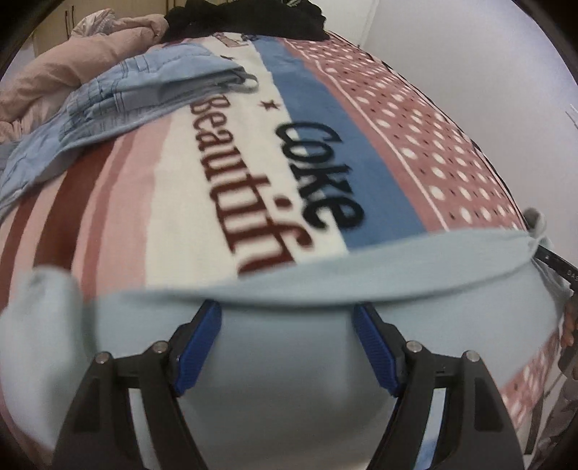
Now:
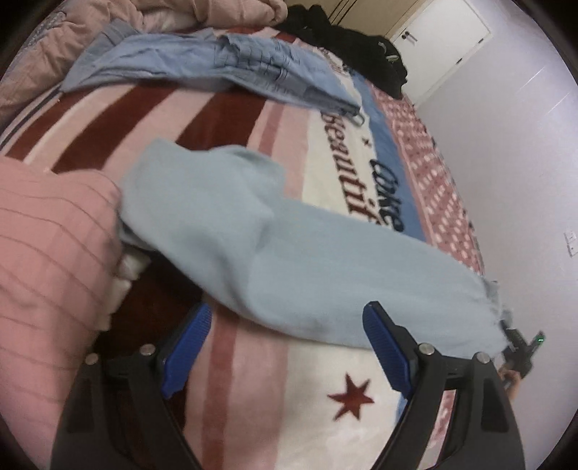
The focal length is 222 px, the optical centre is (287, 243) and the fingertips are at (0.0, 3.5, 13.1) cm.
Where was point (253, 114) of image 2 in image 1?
[97, 173]
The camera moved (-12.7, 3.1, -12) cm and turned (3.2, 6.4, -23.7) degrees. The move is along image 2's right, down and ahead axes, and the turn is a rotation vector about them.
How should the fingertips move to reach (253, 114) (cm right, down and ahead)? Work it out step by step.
Same point in image 1: (97, 173)
Lens distortion: too large to triangulate
Depth by eye ≈ 26.5 cm
Right of the camera ≈ -4.7 cm
Down from the camera ≈ -17.6 cm
Offset = (right, down, depth) − fingertips = (-4.7, -17.6, 26.5) − (0.0, 3.5, 13.1) = (-4.7, -21.1, 13.4) cm
Between the fingers? no
